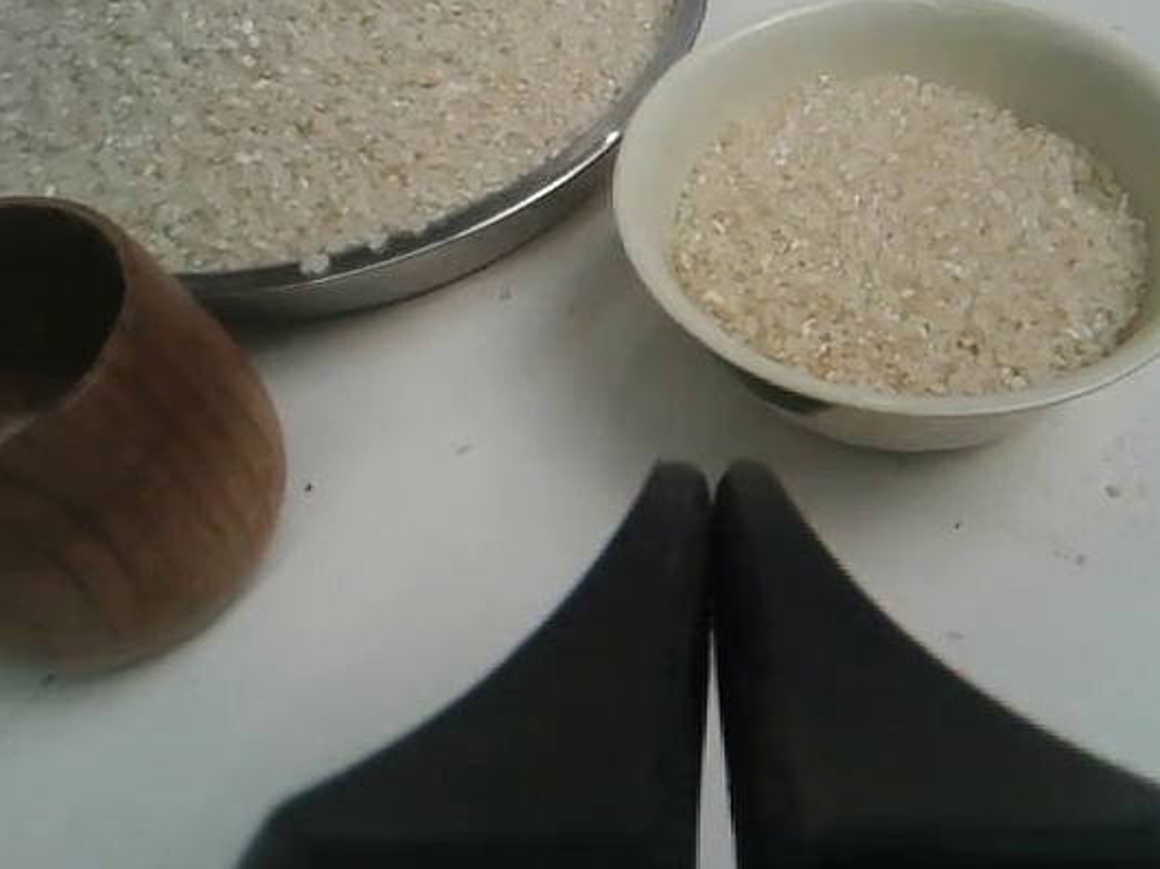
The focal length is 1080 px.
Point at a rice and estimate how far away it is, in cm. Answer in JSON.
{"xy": [894, 237], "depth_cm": 23.9}
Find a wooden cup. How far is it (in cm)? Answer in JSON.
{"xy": [138, 434], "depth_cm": 18.5}
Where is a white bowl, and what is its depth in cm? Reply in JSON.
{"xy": [1073, 79], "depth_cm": 26.3}
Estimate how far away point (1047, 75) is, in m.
0.267
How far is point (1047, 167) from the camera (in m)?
0.254
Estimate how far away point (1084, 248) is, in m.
0.236
